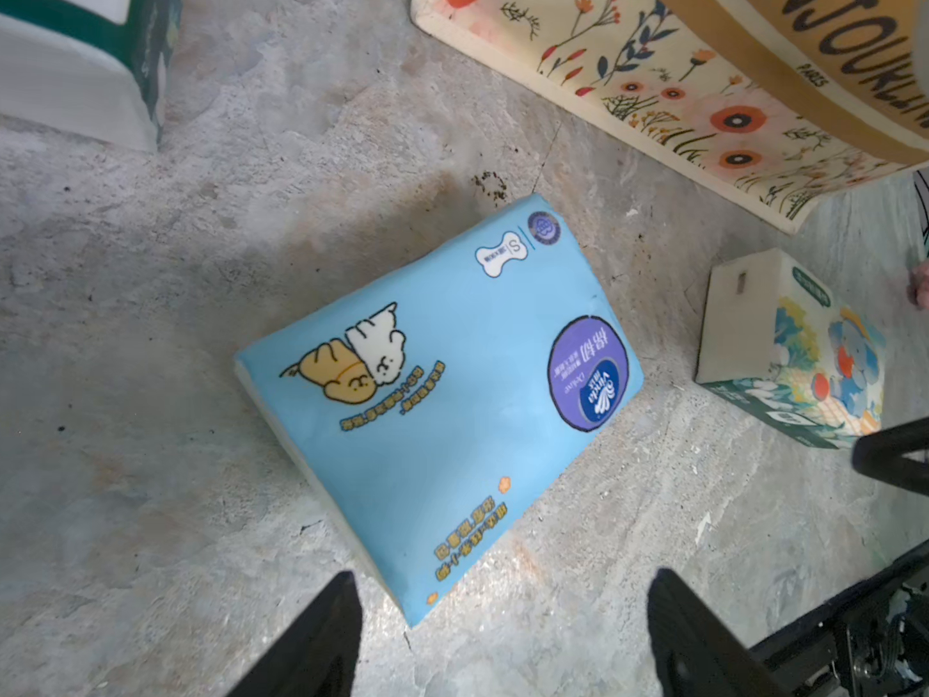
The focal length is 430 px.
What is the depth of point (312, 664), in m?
0.07
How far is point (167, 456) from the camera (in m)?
0.16
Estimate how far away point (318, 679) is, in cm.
7.1
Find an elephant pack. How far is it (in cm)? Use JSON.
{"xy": [789, 351], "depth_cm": 26.6}
